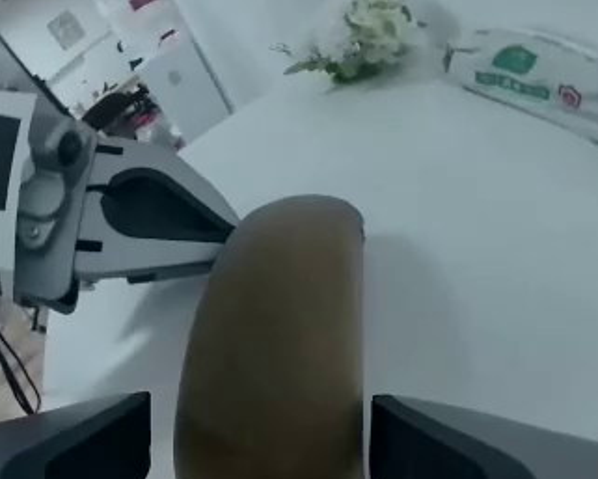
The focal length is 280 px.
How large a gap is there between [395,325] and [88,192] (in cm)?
17.2

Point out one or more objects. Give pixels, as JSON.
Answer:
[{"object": "case", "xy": [278, 353]}]

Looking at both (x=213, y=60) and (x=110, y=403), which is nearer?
(x=110, y=403)

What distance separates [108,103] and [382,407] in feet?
8.61

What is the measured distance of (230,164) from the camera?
0.982ft

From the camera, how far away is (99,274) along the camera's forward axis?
119 mm

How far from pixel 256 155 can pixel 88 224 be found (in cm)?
19.9

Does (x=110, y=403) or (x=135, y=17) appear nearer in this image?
(x=110, y=403)

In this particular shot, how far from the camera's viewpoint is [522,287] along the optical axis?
4.73 inches

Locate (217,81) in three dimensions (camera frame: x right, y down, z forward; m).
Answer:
(-0.400, -0.815, 1.304)

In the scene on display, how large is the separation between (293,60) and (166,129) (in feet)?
6.24

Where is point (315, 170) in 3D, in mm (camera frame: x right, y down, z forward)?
(15, -59, 238)

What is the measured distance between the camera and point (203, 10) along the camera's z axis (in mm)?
836

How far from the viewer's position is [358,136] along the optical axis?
250mm

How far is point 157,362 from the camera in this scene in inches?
6.52

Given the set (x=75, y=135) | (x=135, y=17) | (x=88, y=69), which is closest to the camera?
(x=75, y=135)

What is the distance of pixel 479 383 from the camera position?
0.10 meters

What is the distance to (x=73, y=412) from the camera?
0.05 m
